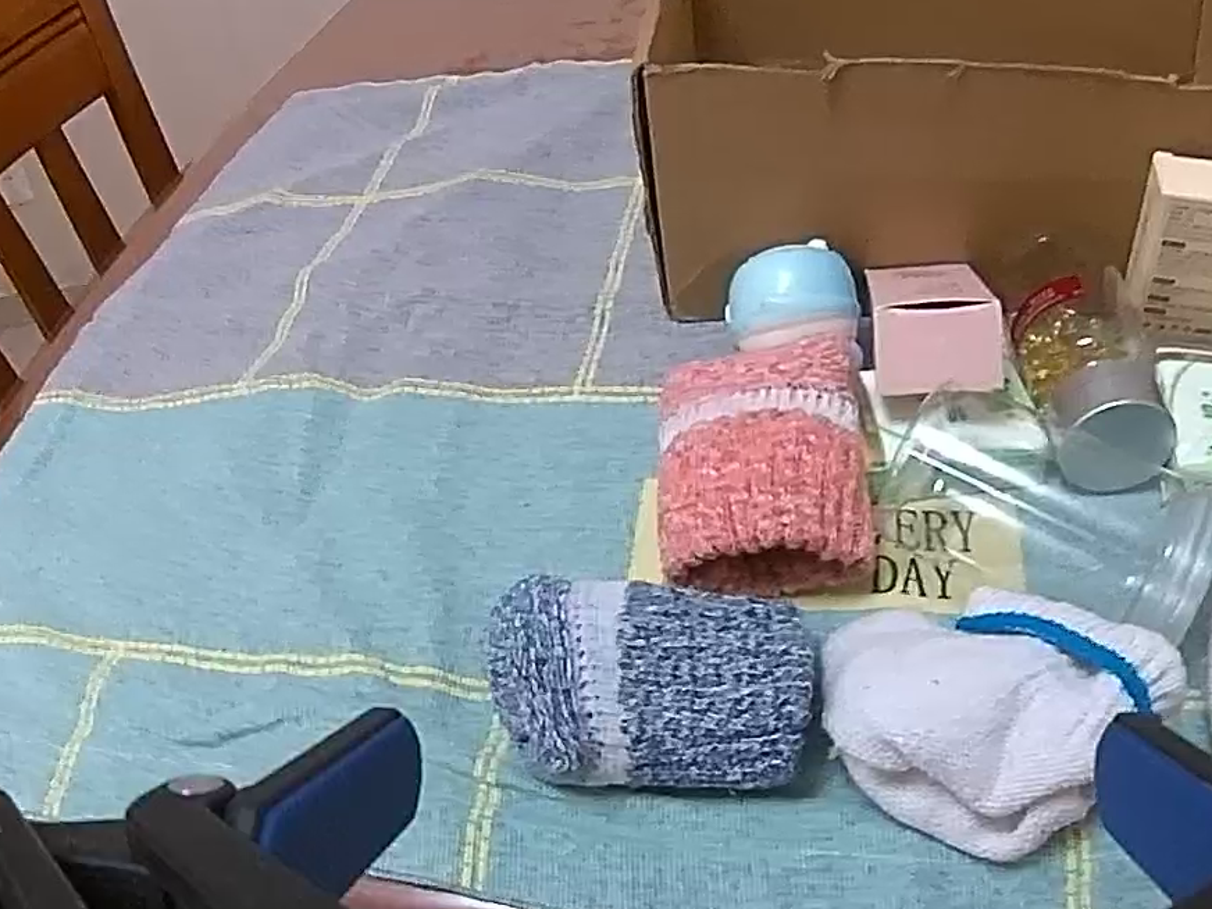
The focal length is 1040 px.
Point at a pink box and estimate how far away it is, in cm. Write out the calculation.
Position in the image: (937, 320)
Endpoints: (873, 333), (1002, 325)
Apparent size = sqrt((1002 - 873)**2 + (333 - 325)**2) = 129 px
True size ~ 3.8 cm
Distance from the camera = focal length * true size / apparent size = 1040 * 3.8 / 129 = 30.6 cm
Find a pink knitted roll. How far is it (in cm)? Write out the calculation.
Position in the image: (759, 484)
Endpoints: (659, 482), (863, 458)
Apparent size = sqrt((863 - 659)**2 + (482 - 458)**2) = 205 px
True size ~ 6.0 cm
Distance from the camera = focal length * true size / apparent size = 1040 * 6.0 / 205 = 30.4 cm
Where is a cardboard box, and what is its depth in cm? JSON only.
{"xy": [898, 82], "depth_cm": 31.6}
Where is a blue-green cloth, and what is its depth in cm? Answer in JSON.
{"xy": [373, 396], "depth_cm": 37.2}
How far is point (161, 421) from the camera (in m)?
0.370
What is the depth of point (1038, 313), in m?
0.333
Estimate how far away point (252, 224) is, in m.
0.476
